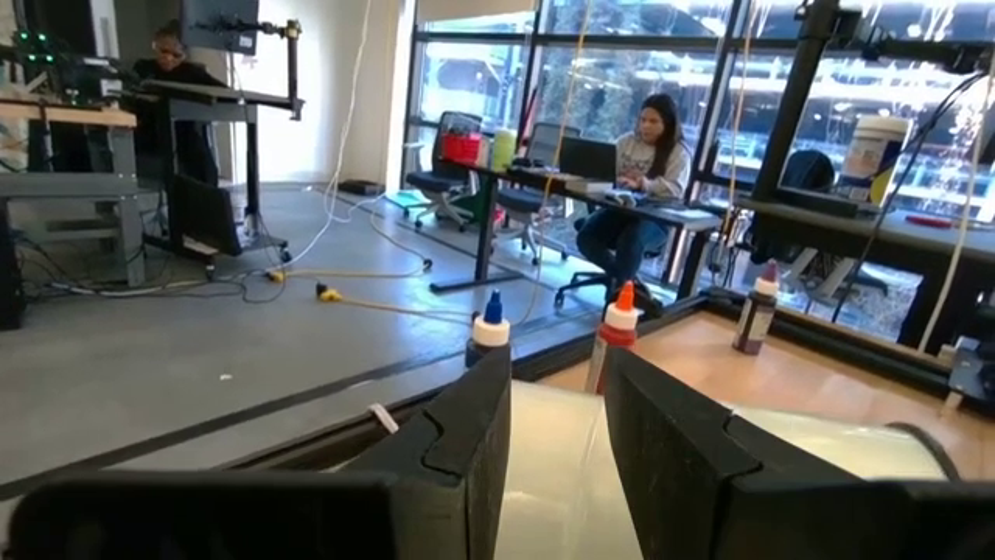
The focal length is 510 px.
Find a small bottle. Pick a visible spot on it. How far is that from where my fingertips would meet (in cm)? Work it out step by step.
Where the fingertips would meet: at (548, 373), depth ~ 11.0 cm
Small bottle: at (616, 332), depth ~ 43.2 cm
Forward = object depth - fingertip depth = 43.2 - 11.0 = 32.2 cm
Right of the fingertips ~ 8.8 cm
Down from the fingertips ~ 2.1 cm
Total distance = sqrt(forward**2 + right**2 + down**2) = sqrt(32.2**2 + 8.8**2 + 2.1**2) = 33.4 cm
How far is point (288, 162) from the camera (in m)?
4.83
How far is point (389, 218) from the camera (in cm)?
465.7
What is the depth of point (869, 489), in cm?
3.7
